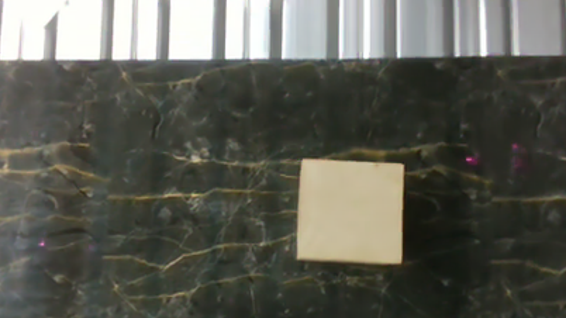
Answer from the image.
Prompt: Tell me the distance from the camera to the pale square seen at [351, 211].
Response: 14.5 inches.

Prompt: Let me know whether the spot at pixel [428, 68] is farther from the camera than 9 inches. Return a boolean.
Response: True

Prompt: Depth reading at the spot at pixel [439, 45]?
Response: 17.7 inches.

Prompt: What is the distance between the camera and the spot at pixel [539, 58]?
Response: 17.6 inches.

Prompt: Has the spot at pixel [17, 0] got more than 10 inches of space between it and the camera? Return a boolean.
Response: True

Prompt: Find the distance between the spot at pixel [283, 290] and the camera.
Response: 16.5 inches.

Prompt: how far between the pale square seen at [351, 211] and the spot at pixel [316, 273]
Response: 2.8 inches.

